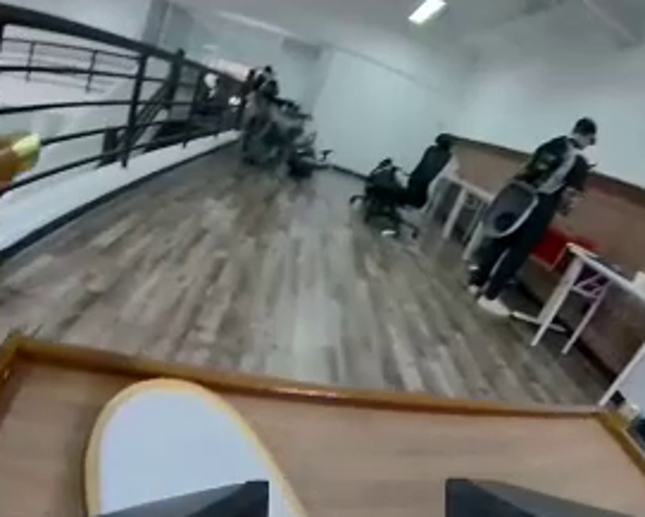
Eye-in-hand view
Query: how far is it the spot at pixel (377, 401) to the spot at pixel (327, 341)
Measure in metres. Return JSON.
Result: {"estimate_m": 1.294}
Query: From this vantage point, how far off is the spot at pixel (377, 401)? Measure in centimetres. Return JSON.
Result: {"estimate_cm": 28.6}
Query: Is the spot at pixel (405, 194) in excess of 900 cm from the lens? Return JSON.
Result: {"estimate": false}
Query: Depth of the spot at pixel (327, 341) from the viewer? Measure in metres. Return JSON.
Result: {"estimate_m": 1.556}
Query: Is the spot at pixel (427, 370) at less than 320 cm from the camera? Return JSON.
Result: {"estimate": true}
